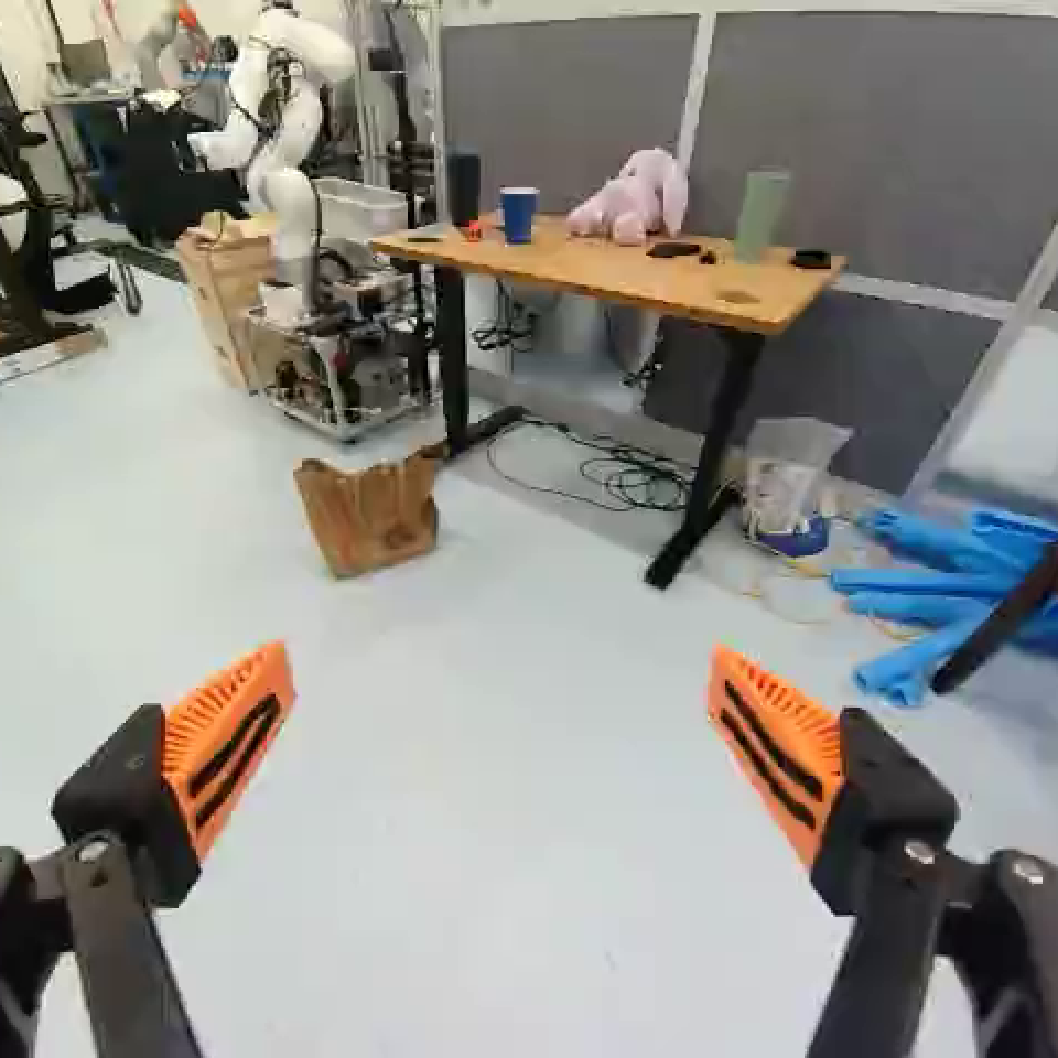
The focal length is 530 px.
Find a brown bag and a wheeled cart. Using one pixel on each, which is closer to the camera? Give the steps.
Brown bag: pixel (371, 516), depth ~ 133.5 cm
Wheeled cart: pixel (342, 353), depth ~ 169.3 cm
Comparison: 133.5 < 169.3
Closer to the camera: brown bag
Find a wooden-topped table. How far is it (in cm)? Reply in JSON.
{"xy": [622, 274], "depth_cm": 112.5}
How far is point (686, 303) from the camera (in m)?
0.98
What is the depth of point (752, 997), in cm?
74.4
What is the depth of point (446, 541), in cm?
151.8
